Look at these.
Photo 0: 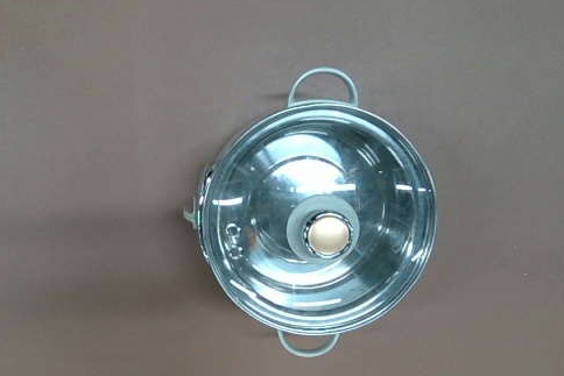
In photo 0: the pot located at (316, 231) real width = 24 cm
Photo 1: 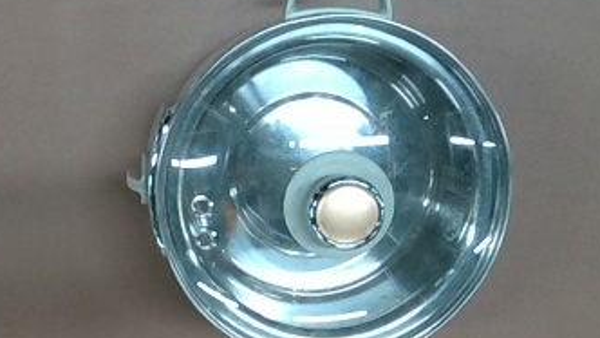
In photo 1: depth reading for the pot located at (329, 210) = 42 cm
